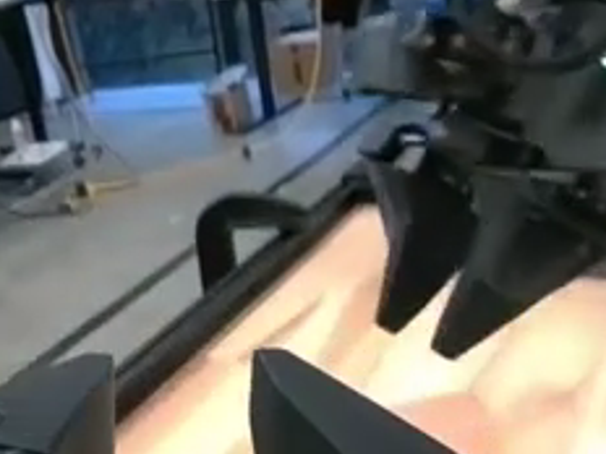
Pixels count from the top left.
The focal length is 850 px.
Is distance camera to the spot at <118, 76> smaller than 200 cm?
nope

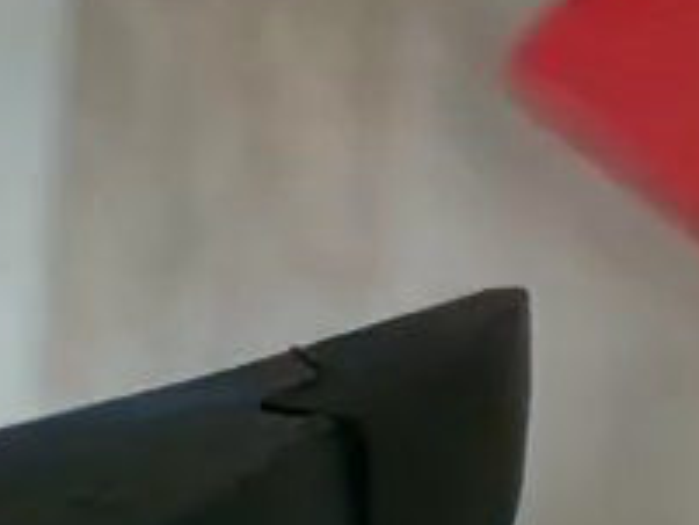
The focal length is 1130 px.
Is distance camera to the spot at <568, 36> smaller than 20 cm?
yep

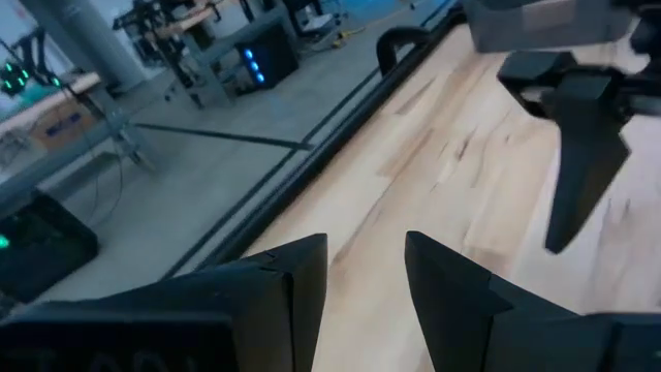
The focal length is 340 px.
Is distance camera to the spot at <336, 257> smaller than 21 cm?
nope

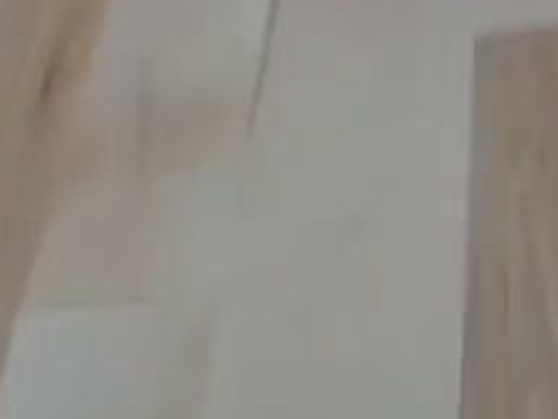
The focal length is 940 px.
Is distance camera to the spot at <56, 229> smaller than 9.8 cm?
nope

